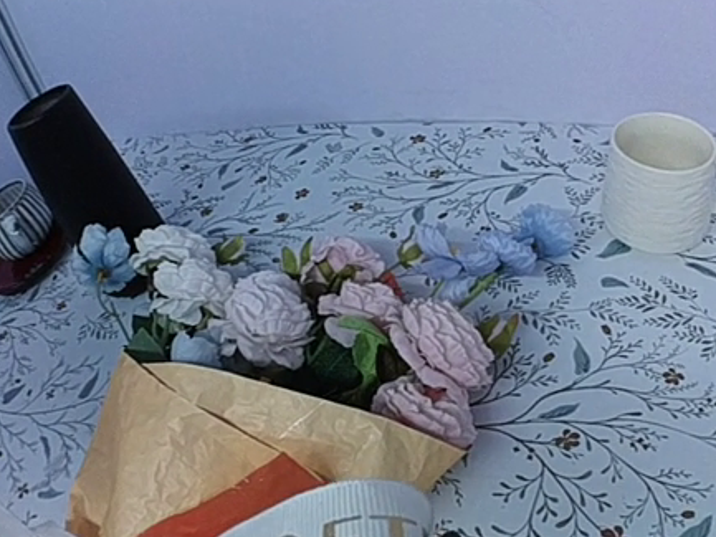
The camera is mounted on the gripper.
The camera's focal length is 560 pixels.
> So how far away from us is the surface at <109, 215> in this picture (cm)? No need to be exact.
50 centimeters
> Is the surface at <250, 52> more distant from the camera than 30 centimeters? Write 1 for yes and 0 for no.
1
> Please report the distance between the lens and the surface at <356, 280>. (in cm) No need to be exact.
43 centimeters
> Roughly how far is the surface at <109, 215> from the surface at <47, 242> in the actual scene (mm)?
236 millimeters
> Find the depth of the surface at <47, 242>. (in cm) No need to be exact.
66 centimeters
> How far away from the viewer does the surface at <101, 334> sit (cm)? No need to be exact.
53 centimeters
